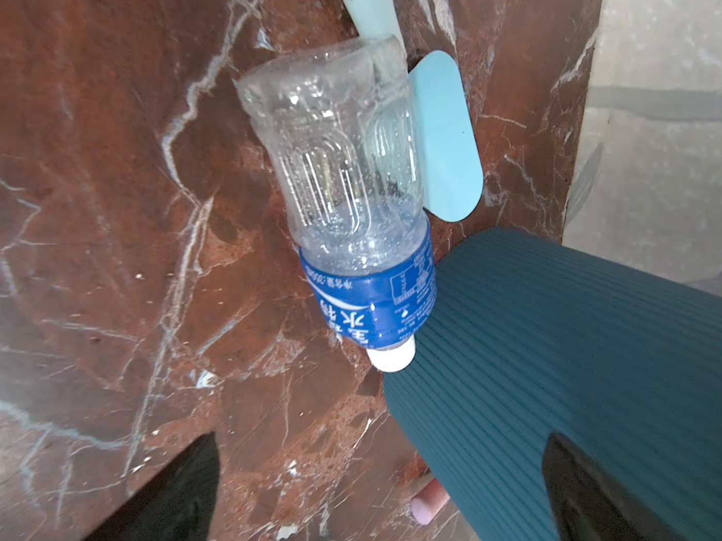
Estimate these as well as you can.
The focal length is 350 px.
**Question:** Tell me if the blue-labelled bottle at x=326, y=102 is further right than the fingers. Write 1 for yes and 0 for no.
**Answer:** 0

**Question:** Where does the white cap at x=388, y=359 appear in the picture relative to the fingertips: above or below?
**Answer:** above

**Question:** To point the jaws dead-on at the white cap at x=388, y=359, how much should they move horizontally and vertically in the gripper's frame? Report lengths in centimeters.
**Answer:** right: 0.8, down: 5.3

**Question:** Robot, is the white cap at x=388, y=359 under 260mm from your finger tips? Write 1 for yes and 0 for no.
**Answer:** 1

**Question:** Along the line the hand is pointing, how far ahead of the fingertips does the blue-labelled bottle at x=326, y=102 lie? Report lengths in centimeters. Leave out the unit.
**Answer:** 5.4

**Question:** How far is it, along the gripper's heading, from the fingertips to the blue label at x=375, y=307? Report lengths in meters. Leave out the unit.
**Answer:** 0.066

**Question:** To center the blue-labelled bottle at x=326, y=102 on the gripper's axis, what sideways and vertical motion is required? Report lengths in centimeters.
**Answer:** left: 1.4, up: 7.8

